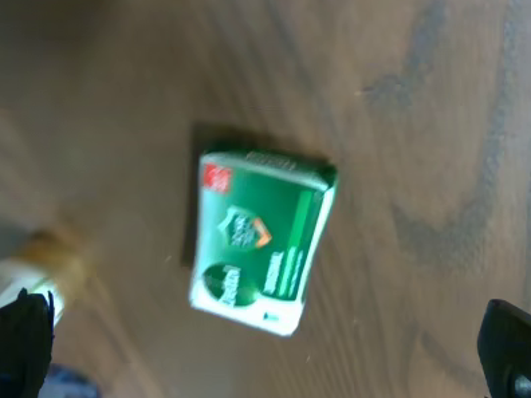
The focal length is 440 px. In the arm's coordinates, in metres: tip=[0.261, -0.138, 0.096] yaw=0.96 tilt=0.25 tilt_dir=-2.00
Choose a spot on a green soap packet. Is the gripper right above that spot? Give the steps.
Green soap packet: at (266, 189)
Where the gripper would land: (328, 143)
Gap right in the image ≈ -0.021 m
Gap up in the image ≈ -0.011 m
Image right, in the arm's axes = (cos(yaw), sin(yaw)) = (cos(0.96), sin(0.96)) = (0.574, 0.819)
Image up, in the arm's axes = (-sin(yaw), cos(yaw)) = (-0.819, 0.574)
Move = gap right * image right + gap up * image up = -0.021 * (0.574, 0.819) + (-0.011) * (-0.819, 0.574) = (-0.003, -0.024) m
Goal = tip + move = (0.261, -0.138) + (-0.003, -0.024) = (0.258, -0.162) m
Length of the move = sqrt((-0.003)^2 + (-0.024)^2) = 0.024 m
Lined up (within 0.02 m)? 0.024 >= 0.02, so no
